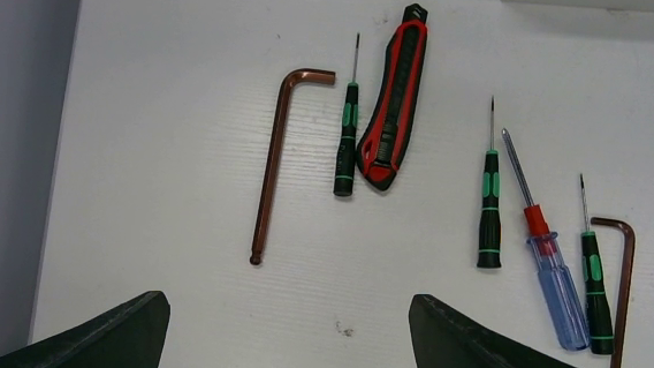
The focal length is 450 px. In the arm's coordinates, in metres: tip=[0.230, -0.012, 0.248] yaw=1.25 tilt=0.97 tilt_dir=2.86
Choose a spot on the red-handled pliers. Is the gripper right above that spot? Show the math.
Red-handled pliers: pixel (395, 98)
Going straight down, the gripper lands at: (317, 295)
Offset right in the image ~ 0.066 m
Offset up in the image ~ 0.162 m
Image right, in the arm's axes = (cos(yaw), sin(yaw)) = (cos(1.25), sin(1.25)) = (0.315, 0.949)
Image up, in the arm's axes = (-sin(yaw), cos(yaw)) = (-0.949, 0.315)
Move = offset right * image right + offset up * image up = 0.066 * (0.315, 0.949) + 0.162 * (-0.949, 0.315) = (-0.133, 0.114) m
Goal = tip + move = (0.230, -0.012) + (-0.133, 0.114) = (0.097, 0.102) m
Distance to move = sqrt((-0.133)**2 + 0.114**2) = 0.175 m
Lined up (within 0.02 m)? 0.175 >= 0.02, so no
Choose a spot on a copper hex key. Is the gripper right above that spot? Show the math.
Copper hex key: pixel (275, 155)
Going straight down, the gripper lands at: (317, 295)
Offset right in the image ~ -0.036 m
Offset up in the image ~ 0.121 m
Image right, in the arm's axes = (cos(yaw), sin(yaw)) = (cos(1.25), sin(1.25)) = (0.315, 0.949)
Image up, in the arm's axes = (-sin(yaw), cos(yaw)) = (-0.949, 0.315)
Move = offset right * image right + offset up * image up = -0.036 * (0.315, 0.949) + 0.121 * (-0.949, 0.315) = (-0.126, 0.004) m
Goal = tip + move = (0.230, -0.012) + (-0.126, 0.004) = (0.104, -0.008) m
Distance to move = sqrt((-0.126)**2 + 0.004**2) = 0.126 m
Lined up (within 0.02 m)? 0.126 >= 0.02, so no
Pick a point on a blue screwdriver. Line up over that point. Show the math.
Blue screwdriver: pixel (548, 273)
Going straight down, the gripper lands at: (317, 295)
Offset right in the image ~ 0.186 m
Offset up in the image ~ 0.018 m
Image right, in the arm's axes = (cos(yaw), sin(yaw)) = (cos(1.25), sin(1.25)) = (0.315, 0.949)
Image up, in the arm's axes = (-sin(yaw), cos(yaw)) = (-0.949, 0.315)
Move = offset right * image right + offset up * image up = 0.186 * (0.315, 0.949) + 0.018 * (-0.949, 0.315) = (0.042, 0.182) m
Goal = tip + move = (0.230, -0.012) + (0.042, 0.182) = (0.272, 0.170) m
Distance to move = sqrt(0.042**2 + 0.182**2) = 0.187 m
Lined up to begin with (within 0.02 m)? 0.187 >= 0.02, so no
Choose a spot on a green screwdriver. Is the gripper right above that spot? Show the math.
Green screwdriver: pixel (345, 146)
Going straight down, the gripper lands at: (317, 295)
Offset right in the image ~ 0.024 m
Offset up in the image ~ 0.124 m
Image right, in the arm's axes = (cos(yaw), sin(yaw)) = (cos(1.25), sin(1.25)) = (0.315, 0.949)
Image up, in the arm's axes = (-sin(yaw), cos(yaw)) = (-0.949, 0.315)
Move = offset right * image right + offset up * image up = 0.024 * (0.315, 0.949) + 0.124 * (-0.949, 0.315) = (-0.110, 0.062) m
Goal = tip + move = (0.230, -0.012) + (-0.110, 0.062) = (0.120, 0.050) m
Distance to move = sqrt((-0.110)**2 + 0.062**2) = 0.126 m
Lined up (within 0.02 m)? 0.126 >= 0.02, so no
